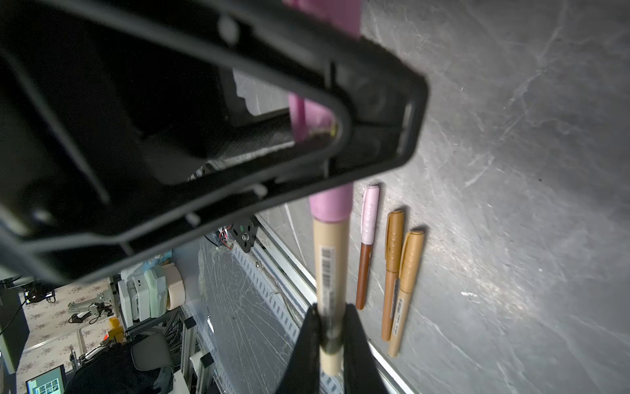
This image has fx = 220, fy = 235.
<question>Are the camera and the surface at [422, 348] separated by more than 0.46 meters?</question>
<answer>Nope.</answer>
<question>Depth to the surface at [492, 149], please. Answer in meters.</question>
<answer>About 0.162 meters.</answer>
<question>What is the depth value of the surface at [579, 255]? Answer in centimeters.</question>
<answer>About 14.2 centimeters.</answer>
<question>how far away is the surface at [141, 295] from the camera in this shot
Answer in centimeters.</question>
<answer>About 62.7 centimeters.</answer>
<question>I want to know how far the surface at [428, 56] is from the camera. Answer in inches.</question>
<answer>About 7.1 inches.</answer>
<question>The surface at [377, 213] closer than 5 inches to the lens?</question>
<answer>Nope.</answer>
